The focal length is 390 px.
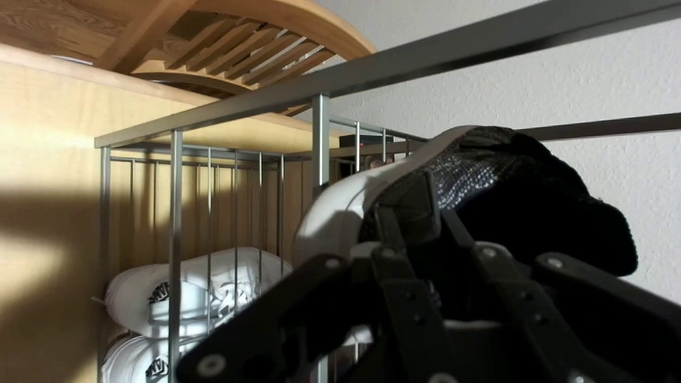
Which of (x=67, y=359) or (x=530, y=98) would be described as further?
(x=530, y=98)

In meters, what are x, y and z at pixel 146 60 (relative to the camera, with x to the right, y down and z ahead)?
(-0.396, -0.264, 0.786)

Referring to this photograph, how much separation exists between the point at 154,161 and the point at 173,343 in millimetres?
296

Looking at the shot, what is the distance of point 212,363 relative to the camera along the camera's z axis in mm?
82

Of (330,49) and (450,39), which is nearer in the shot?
(450,39)

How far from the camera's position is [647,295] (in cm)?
10.5

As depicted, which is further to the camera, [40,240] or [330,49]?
[330,49]

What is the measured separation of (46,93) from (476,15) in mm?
816

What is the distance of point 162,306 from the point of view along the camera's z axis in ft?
1.566

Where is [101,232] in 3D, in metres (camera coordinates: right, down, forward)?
(-0.324, 0.054, 0.525)

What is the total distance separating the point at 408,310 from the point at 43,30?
1.379 metres

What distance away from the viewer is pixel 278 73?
0.902 meters

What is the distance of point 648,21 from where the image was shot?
0.484 ft

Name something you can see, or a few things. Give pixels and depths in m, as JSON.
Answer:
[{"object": "shoe", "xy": [474, 173], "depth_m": 0.178}]

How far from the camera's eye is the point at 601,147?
0.717 meters

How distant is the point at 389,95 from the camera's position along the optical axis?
1028 millimetres

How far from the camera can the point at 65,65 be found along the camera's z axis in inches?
19.24

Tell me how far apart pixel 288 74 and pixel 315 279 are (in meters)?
0.843
